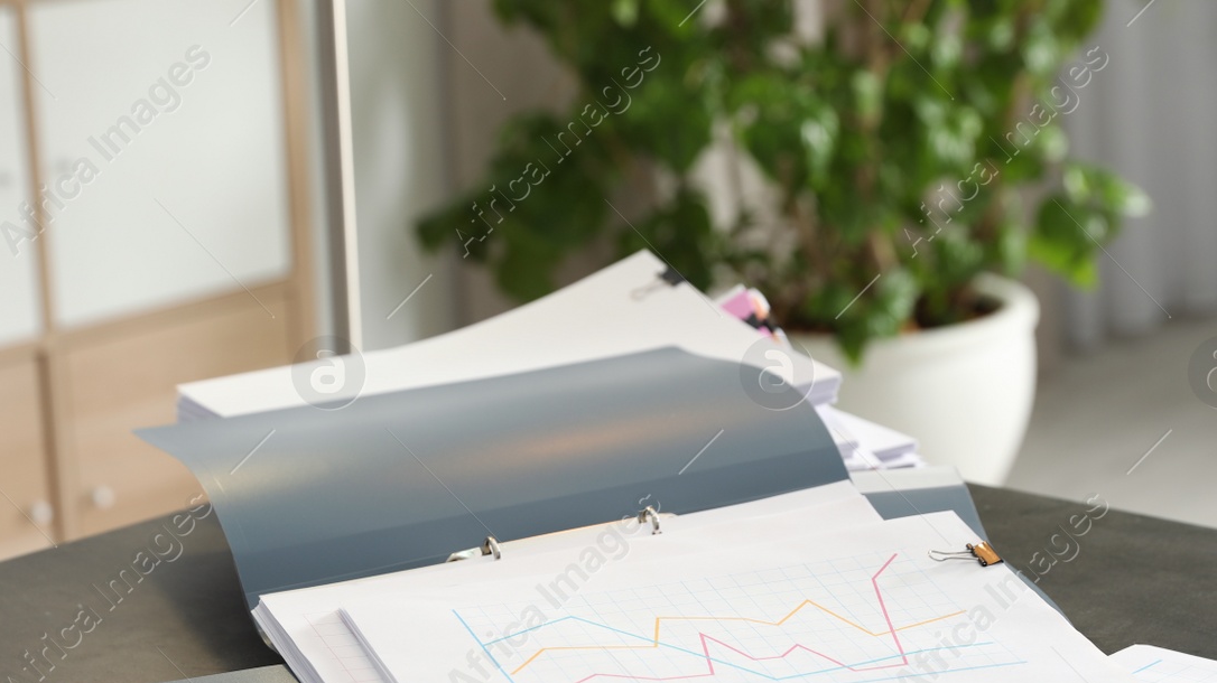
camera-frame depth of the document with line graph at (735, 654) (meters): 1.2
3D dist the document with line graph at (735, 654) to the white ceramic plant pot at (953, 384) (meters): 1.9
